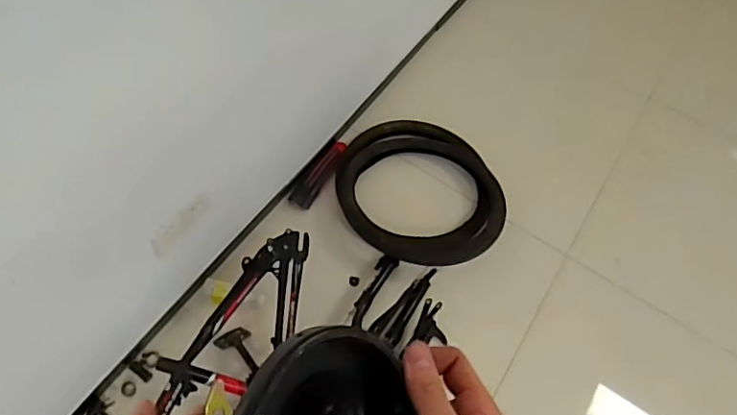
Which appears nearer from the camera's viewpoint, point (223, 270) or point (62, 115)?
point (62, 115)

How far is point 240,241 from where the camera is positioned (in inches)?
61.49

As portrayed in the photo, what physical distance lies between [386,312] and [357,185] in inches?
16.02

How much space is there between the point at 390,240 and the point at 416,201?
15.1cm

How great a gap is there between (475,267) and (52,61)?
122.6cm

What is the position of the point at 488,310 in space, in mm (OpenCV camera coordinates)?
(344, 296, 1638)

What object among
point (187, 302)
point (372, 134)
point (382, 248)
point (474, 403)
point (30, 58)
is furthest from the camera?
point (372, 134)

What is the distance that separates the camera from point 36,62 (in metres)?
1.121

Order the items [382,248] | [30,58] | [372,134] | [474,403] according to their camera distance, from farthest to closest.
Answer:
[372,134]
[382,248]
[30,58]
[474,403]

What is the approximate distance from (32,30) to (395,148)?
1.071m

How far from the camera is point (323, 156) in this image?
1.746 meters

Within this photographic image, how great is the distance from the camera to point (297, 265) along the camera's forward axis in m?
1.291

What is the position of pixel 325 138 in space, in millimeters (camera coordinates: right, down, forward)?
(-139, -223, 1770)

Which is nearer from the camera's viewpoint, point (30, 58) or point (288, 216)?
point (30, 58)

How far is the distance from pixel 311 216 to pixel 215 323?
19.21 inches

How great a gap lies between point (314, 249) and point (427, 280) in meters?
0.331

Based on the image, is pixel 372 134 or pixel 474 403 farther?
pixel 372 134

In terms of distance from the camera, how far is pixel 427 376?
1.015 ft

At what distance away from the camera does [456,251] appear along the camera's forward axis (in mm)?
1624

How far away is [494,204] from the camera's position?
5.375 feet

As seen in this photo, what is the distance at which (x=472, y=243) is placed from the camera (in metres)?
1.624

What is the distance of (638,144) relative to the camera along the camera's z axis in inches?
83.47

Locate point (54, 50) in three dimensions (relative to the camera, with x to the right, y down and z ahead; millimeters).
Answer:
(-694, -346, 1137)
